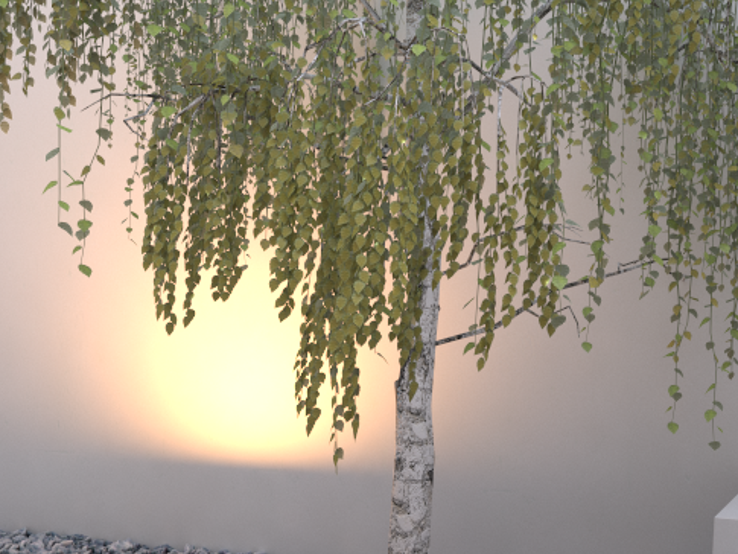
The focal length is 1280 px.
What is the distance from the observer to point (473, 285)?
3876 millimetres

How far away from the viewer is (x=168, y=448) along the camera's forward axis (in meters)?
4.39

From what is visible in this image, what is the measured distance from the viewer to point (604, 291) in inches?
145

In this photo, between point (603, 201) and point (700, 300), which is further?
point (700, 300)

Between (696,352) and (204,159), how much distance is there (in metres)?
1.63

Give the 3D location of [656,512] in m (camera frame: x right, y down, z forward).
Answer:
(0.84, 0.69, 3.63)

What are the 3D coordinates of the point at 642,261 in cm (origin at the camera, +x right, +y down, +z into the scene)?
(78, -5, 363)

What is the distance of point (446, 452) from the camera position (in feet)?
12.9

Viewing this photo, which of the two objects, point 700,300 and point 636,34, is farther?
point 700,300

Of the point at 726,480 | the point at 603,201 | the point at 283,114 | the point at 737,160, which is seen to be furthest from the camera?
the point at 726,480

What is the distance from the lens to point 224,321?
428cm

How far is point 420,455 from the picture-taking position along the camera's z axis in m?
3.34

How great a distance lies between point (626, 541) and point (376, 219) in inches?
74.1

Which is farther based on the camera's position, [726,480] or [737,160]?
[726,480]

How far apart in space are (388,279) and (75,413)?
4.03 ft

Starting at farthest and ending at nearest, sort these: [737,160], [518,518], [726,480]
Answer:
[518,518]
[726,480]
[737,160]

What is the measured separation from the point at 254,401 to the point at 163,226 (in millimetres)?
1675

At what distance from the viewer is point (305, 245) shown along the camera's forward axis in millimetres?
2372

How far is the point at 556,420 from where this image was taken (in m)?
3.77

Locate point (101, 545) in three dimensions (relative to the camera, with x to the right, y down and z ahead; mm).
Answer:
(-832, 878, 4440)

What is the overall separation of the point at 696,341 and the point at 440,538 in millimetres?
1005

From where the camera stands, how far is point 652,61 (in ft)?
8.61

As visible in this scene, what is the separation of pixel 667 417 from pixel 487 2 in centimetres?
167
